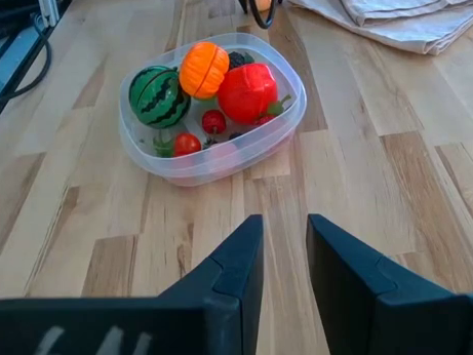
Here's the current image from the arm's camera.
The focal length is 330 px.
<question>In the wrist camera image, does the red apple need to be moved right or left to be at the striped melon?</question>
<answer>left</answer>
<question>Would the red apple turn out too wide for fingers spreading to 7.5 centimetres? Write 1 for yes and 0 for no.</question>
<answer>0</answer>
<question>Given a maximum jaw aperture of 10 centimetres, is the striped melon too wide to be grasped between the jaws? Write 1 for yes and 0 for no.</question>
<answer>0</answer>
